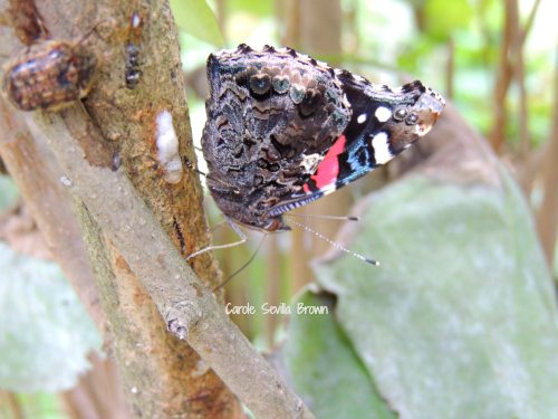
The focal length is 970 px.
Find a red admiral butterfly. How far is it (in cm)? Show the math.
Position in the image: (298, 130)
Edge pixels: (202, 148), (443, 103)
Size in the image = sqrt((443 - 202)**2 + (148 - 103)**2) = 245 px
Real size ~ 3.5 cm
Distance from the camera = focal length * real size / size in the image = 970 * 3.5 / 245 = 13.9 cm
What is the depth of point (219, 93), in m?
0.14
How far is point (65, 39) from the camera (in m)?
0.10
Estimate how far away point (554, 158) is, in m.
0.19
